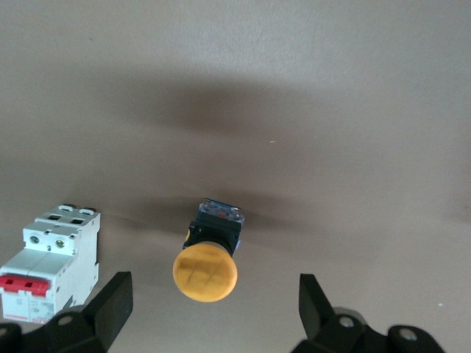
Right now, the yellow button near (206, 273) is 0.3 in from the gripper tips.
